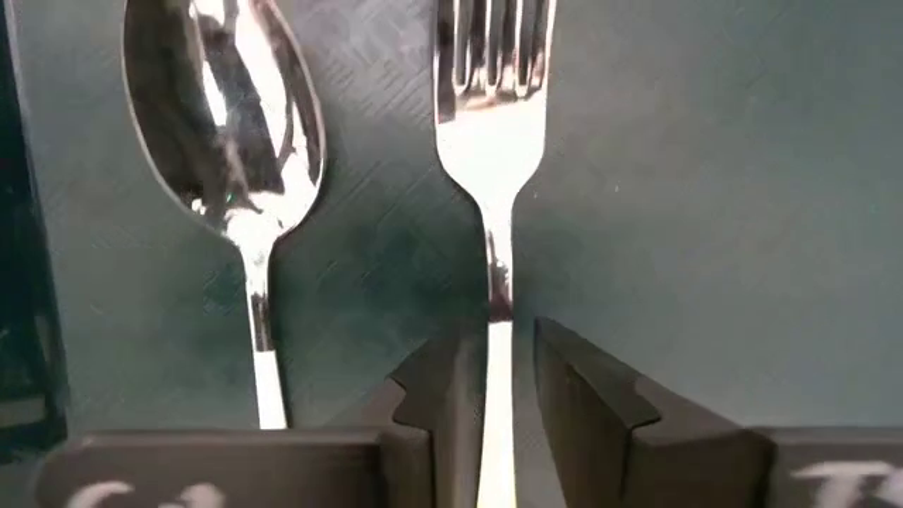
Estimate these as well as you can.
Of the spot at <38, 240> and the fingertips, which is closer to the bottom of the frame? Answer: The fingertips are nearer the bottom of the frame than the spot at <38, 240>.
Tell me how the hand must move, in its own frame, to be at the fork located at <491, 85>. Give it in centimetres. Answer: The fork located at <491, 85> is 0.2 centimetres left, 5.7 centimetres up and 1.4 centimetres forward.
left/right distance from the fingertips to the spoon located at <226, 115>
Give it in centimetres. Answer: 5.5 centimetres left, roughly.
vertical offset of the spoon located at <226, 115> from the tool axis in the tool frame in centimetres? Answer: Looks like 5.1 centimetres up.
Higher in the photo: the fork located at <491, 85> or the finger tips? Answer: The fork located at <491, 85> is higher in the photo.
